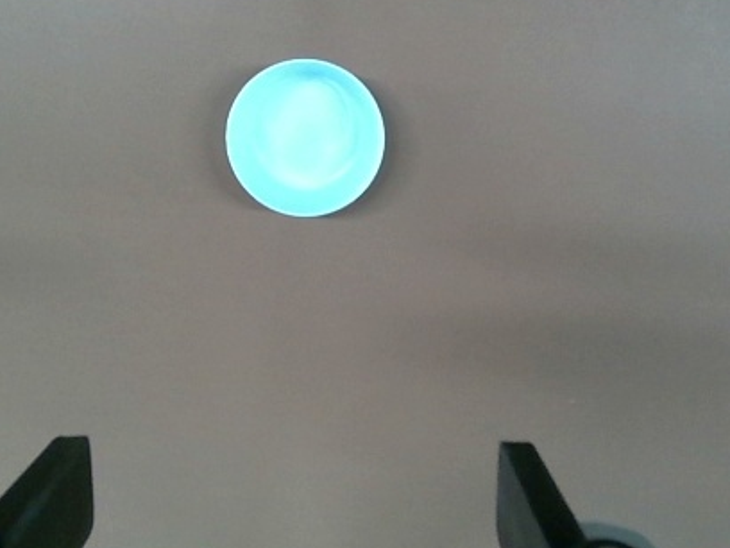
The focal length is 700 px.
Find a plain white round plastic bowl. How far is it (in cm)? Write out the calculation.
Pixel: (303, 122)
Edges: (226, 137), (383, 137)
Apparent size = 383 − 226 = 157 px
True size ≈ 12.2 cm
Depth = focal length × true size / apparent size = 700 × 12.2 / 157 = 54.4 cm
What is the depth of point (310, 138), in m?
0.56
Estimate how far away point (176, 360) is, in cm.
60.8
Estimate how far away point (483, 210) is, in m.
0.58
